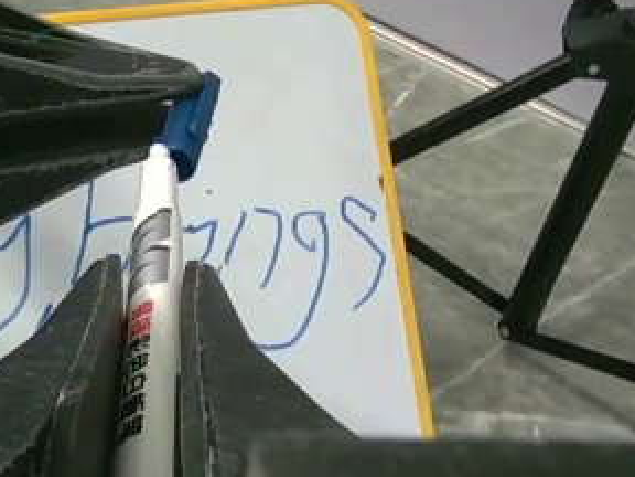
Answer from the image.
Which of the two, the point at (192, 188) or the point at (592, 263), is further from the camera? The point at (592, 263).
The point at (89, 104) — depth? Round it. 21 centimetres.
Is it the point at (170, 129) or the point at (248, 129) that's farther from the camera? The point at (248, 129).
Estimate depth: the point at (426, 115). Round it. 71 centimetres.
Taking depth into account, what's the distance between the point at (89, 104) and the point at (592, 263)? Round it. 47 centimetres.
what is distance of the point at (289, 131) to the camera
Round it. 43 centimetres.
